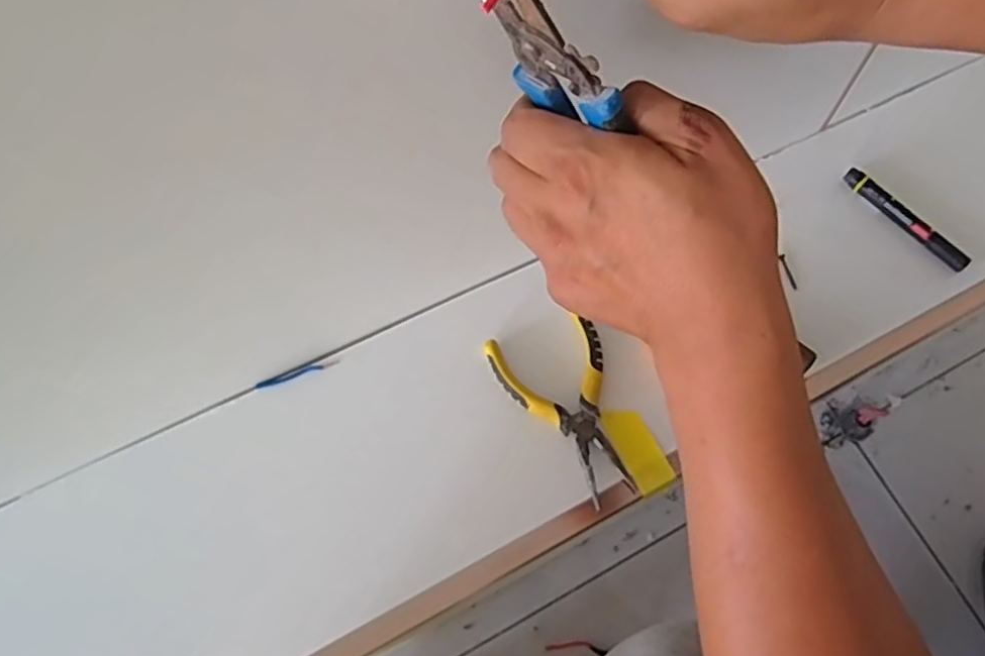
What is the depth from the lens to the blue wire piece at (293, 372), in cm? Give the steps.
Edges: (253, 389), (331, 360)
Physical size across the line of sight ≈ 6.8 cm
Apparent size = √((331 - 253)² + (389 - 360)²) = 83 px
Focal length ≈ 680 px
Distance from the camera = focal length × physical size / apparent size = 680 × 6.8 / 83 = 55.7 cm
